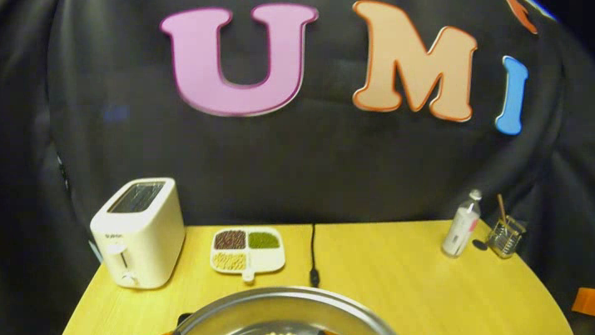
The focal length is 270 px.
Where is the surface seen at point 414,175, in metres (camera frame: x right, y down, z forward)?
(0.315, 0.009, 0.672)

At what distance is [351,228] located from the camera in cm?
63.2

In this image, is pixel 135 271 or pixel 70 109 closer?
pixel 135 271

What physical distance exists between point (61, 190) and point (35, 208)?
0.429 feet

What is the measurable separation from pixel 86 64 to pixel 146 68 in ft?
0.55

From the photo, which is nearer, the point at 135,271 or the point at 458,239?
the point at 135,271

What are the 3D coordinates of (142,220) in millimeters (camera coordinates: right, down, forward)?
(-247, 88, 365)

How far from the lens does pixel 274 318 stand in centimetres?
29.7

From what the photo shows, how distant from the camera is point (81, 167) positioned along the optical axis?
521 millimetres

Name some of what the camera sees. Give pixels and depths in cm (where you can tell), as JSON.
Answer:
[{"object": "white toaster", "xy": [137, 232], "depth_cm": 34.7}, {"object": "black cable", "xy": [313, 256]}, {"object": "small bottle", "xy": [461, 224], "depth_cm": 53.2}, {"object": "white divided dish", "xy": [247, 250], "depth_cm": 49.0}, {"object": "wooden table", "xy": [466, 310], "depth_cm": 37.0}, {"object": "clear glass", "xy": [505, 235]}]

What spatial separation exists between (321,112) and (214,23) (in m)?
0.30

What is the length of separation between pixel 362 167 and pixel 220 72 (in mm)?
399

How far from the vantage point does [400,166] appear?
65.2 centimetres

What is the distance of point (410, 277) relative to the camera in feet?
1.50

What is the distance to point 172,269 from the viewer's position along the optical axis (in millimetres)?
415

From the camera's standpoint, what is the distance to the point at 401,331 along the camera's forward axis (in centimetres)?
32.8

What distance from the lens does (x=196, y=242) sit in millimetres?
532
